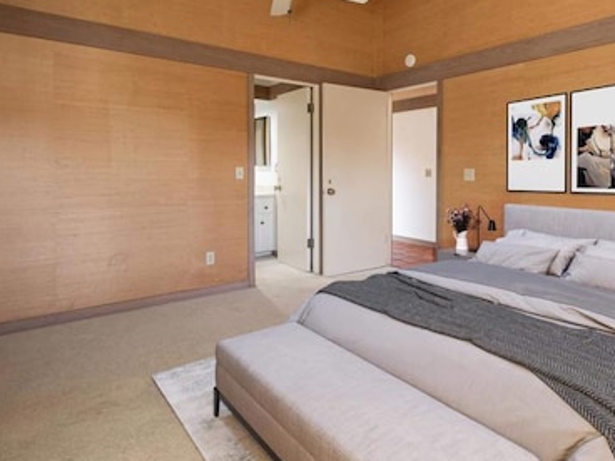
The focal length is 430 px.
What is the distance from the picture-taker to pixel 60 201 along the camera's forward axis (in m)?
4.05

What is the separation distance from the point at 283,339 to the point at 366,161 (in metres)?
3.54

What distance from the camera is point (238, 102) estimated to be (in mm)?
4655

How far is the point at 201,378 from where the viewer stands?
2980 mm

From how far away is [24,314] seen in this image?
4049mm

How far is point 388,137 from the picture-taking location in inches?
218

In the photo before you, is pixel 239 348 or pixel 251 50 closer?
pixel 239 348

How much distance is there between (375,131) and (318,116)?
80 centimetres

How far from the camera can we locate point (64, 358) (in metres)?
3.47

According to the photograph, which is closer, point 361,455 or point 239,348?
point 361,455

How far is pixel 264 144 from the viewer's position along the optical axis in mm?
6742

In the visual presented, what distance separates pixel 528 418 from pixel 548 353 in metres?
0.32

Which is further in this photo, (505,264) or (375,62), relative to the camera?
(375,62)

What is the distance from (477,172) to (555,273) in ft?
5.16

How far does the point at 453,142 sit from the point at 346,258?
1946mm

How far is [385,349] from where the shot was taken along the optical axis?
2.07 meters

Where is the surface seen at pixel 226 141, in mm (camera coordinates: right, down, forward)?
(-805, -966, 4669)

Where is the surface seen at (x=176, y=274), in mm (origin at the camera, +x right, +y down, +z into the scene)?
(-1231, 397, 4633)

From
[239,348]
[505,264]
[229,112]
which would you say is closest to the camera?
[239,348]

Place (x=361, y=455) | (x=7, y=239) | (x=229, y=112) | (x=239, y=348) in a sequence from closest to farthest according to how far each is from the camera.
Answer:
1. (x=361, y=455)
2. (x=239, y=348)
3. (x=7, y=239)
4. (x=229, y=112)

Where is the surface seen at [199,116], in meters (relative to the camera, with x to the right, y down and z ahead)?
(-1.04, -1.18, 4.51)

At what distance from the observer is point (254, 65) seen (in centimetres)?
468

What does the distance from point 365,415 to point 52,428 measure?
179 centimetres
